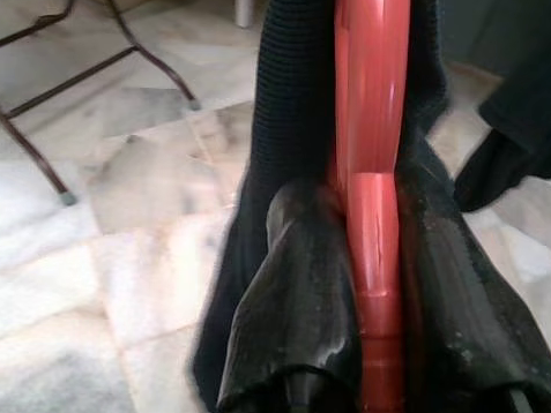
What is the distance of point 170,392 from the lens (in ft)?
2.608

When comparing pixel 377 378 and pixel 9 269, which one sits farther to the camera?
pixel 9 269

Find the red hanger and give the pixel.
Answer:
(371,216)

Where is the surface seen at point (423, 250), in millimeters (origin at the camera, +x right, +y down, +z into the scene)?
(20, 6, 63)

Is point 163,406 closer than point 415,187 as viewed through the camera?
No

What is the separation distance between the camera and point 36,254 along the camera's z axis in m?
0.945

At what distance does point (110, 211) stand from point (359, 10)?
1048 millimetres

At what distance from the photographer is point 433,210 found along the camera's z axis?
0.069 metres

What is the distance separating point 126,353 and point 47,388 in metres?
0.134

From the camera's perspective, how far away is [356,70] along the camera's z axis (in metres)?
0.068

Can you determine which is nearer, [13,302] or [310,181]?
[310,181]

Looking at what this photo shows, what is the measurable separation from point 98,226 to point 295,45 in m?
1.005

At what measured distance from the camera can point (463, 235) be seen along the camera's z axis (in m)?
0.065

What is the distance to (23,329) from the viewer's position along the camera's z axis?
2.749 ft

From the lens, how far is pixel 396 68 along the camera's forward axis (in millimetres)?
67

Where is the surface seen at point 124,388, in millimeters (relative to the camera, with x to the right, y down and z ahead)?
(-261, 314, 791)

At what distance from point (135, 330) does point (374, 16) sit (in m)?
0.883

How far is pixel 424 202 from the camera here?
70 mm
